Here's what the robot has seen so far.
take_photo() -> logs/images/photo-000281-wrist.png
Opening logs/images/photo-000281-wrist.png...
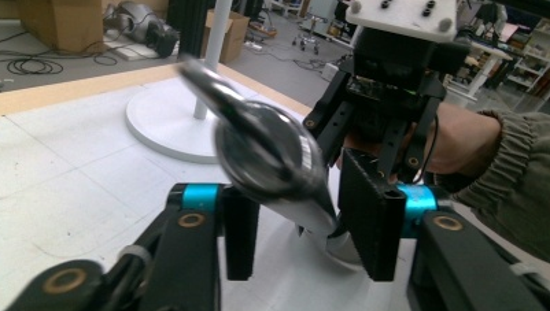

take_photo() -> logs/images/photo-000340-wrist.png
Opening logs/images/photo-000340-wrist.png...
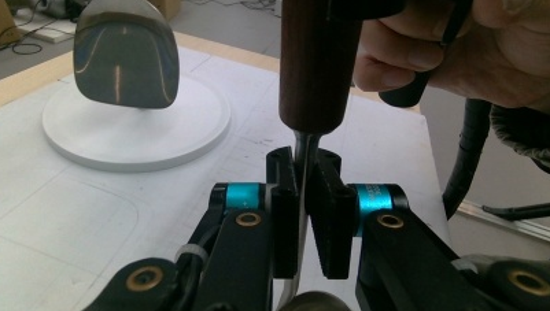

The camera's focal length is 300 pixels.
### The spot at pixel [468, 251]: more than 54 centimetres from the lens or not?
yes

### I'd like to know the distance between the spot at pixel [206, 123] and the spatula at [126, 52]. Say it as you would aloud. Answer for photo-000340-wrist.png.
twelve centimetres

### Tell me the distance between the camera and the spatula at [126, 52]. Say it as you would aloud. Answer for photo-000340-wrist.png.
twenty-five centimetres

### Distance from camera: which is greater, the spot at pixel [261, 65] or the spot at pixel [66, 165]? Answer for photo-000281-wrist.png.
the spot at pixel [261, 65]

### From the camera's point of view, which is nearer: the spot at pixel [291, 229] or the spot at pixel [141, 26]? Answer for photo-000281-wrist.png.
the spot at pixel [291, 229]

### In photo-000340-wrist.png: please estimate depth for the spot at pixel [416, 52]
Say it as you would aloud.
fourteen centimetres

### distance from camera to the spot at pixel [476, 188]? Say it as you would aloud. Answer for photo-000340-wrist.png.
one hundred thirty-three centimetres

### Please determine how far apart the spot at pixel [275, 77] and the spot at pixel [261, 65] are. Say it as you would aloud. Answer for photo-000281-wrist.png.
twenty-seven centimetres

